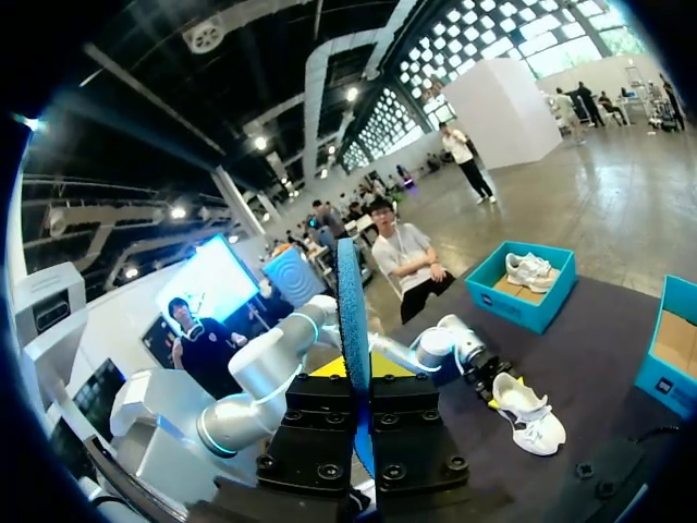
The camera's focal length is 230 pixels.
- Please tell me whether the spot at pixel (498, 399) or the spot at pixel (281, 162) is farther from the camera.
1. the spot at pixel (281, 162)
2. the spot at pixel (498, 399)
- 1. the spot at pixel (281, 162)
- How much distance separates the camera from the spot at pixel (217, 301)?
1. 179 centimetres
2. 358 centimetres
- 1. 179 centimetres
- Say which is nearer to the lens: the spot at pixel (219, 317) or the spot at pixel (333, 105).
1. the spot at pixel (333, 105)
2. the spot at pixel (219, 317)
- 2. the spot at pixel (219, 317)
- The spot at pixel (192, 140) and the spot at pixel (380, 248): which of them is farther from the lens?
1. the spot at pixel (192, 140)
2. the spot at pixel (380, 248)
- 1. the spot at pixel (192, 140)
